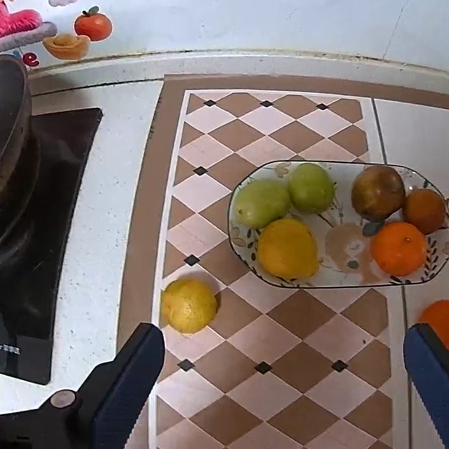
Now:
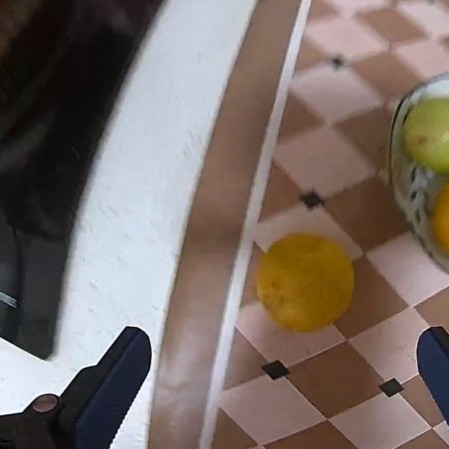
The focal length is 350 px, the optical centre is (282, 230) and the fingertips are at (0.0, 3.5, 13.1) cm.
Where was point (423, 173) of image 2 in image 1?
[255, 230]
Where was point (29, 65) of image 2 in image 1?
[16, 197]
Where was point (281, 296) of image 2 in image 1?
[172, 312]
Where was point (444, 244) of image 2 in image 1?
[265, 269]
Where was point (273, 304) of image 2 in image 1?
[170, 319]
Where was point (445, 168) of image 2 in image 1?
[258, 224]
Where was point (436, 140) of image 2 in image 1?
[249, 210]
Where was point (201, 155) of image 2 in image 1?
[125, 244]
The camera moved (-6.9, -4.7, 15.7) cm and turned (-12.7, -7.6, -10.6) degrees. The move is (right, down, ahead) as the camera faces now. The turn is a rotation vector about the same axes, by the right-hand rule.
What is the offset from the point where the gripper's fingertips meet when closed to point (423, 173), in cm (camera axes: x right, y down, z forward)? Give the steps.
In image 1: (255, 230)
Lens distortion: too large to triangulate
Estimated depth ≈ 23.6 cm
Right of the camera ≈ 10.2 cm
Down from the camera ≈ -4.1 cm
Offset = (right, down, depth) − fingertips = (10.2, -4.1, 23.6) − (0.0, 3.5, 13.1) = (10.2, -7.6, 10.5) cm
Would the fingertips close on that exact spot? no
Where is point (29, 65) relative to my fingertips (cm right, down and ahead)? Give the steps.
In image 1: (16, 197)
Lens distortion: too large to triangulate
Estimated depth ≈ 18.3 cm
Right of the camera ≈ -18.3 cm
Down from the camera ≈ -12.0 cm
Offset = (right, down, depth) − fingertips = (-18.3, -12.0, 18.3) − (0.0, 3.5, 13.1) = (-18.3, -15.5, 5.2) cm
Would the fingertips close on that exact spot? no
